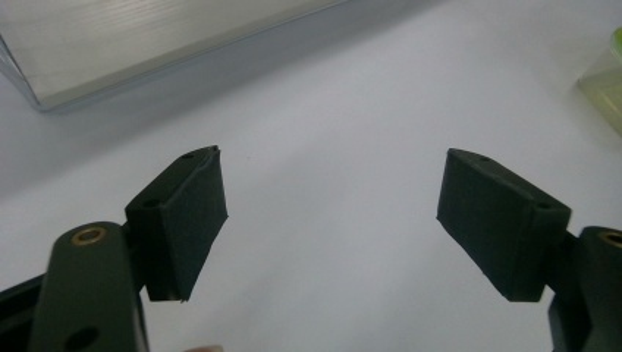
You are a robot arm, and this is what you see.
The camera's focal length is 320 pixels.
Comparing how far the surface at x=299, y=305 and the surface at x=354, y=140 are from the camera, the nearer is the surface at x=299, y=305.
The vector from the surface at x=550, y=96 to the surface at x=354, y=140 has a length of 21.3 cm.
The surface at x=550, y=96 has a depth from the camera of 30.1 cm.
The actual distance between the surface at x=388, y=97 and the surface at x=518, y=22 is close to 20.9 cm.
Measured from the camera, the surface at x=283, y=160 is 21.7 cm away.
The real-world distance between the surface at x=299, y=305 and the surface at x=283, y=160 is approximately 9.3 cm.
